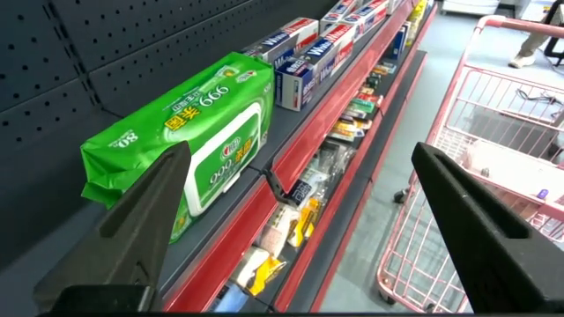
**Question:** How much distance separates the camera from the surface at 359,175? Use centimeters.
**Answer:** That's 134.6 cm.

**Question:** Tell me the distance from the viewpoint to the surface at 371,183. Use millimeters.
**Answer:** I'd estimate 1371 mm.

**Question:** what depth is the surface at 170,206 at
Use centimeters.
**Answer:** 10.4 cm from the camera.

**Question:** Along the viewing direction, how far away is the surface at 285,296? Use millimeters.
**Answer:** It's about 651 mm away.

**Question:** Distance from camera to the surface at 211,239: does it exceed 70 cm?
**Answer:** Nope

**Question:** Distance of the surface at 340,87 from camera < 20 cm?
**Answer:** Nope

